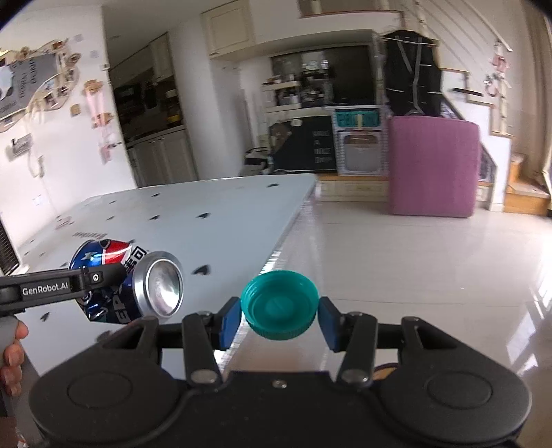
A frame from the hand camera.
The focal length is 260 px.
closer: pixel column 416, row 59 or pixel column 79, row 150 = pixel column 79, row 150
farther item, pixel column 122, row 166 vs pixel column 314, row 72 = pixel column 314, row 72
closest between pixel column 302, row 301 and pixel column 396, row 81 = pixel column 302, row 301
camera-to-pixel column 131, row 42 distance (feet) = 5.6
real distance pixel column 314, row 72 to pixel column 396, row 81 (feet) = 2.2
